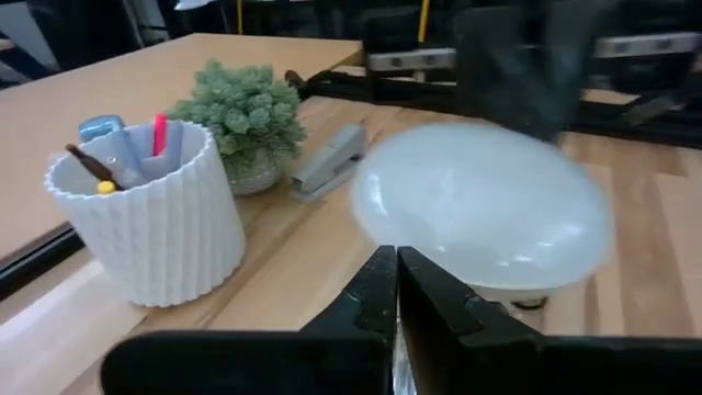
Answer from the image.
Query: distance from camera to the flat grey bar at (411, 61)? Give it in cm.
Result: 21.1
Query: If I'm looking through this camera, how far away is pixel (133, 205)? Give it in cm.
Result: 23.4
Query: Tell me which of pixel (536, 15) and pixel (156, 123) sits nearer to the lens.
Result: pixel (536, 15)
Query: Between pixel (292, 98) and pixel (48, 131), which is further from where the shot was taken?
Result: pixel (48, 131)
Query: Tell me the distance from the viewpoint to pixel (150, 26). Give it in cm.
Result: 379.2
